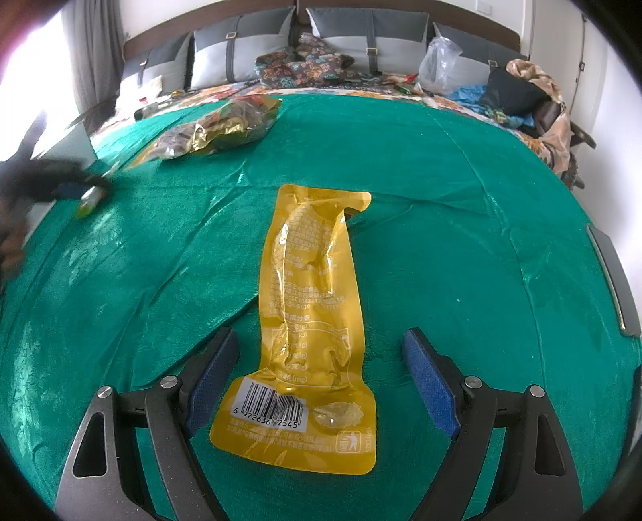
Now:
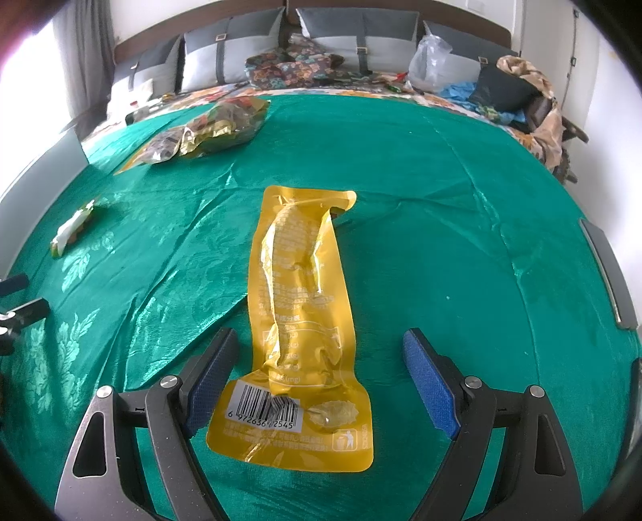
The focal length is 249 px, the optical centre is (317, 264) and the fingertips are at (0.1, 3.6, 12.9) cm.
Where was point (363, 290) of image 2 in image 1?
[373, 291]
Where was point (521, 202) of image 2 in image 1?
[528, 206]
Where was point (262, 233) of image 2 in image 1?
[275, 231]
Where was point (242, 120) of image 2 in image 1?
[255, 118]
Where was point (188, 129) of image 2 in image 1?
[199, 125]
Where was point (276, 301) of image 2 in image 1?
[287, 300]
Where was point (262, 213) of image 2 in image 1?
[276, 211]
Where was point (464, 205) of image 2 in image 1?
[474, 208]
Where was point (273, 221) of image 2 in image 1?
[287, 219]
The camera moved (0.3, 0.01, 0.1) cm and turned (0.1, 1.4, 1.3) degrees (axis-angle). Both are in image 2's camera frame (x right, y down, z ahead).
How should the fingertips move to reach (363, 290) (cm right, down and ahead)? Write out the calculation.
Match in image 1: (373, 291)
Lens distortion: small
Corrected for the turn = (373, 291) rotated by (-0.1, -1.4, -1.3) degrees = (367, 290)
Parallax in x = 367 − 363 = 4 px, too small to triangulate
Depth by eye ≈ 13.7 cm
Right of the camera = (x − centre x) × depth ÷ focal length = (363 − 317) × 13.7 ÷ 249 = 2.5 cm
Down from the camera = (y − centre y) × depth ÷ focal length = (290 − 264) × 13.7 ÷ 249 = 1.4 cm
Offset = (right, down, depth) − fingertips = (2.5, 1.4, 13.7) − (0.1, 3.6, 12.9) = (2.4, -2.2, 0.8) cm
Between the fingers? no
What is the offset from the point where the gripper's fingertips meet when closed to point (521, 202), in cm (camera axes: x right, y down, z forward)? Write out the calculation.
Match in image 1: (528, 206)
Lens distortion: too large to triangulate
Depth by eye ≈ 19.6 cm
Right of the camera ≈ 22.1 cm
Down from the camera ≈ -6.8 cm
Offset = (right, down, depth) − fingertips = (22.1, -6.8, 19.6) − (0.1, 3.6, 12.9) = (22.0, -10.4, 6.7) cm
Between the fingers? no
